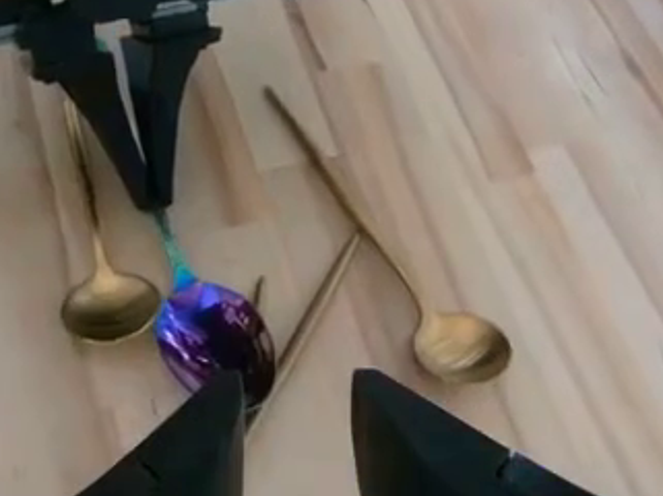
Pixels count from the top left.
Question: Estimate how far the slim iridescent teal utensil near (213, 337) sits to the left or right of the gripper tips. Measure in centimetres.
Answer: Left by 2.2cm

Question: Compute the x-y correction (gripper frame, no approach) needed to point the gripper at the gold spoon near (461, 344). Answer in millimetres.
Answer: Right by 80mm, down by 67mm

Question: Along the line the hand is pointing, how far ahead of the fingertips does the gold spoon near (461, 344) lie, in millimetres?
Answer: 157mm

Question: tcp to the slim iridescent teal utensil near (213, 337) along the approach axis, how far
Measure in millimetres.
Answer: 134mm

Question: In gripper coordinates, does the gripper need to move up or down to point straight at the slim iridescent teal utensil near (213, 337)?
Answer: Down

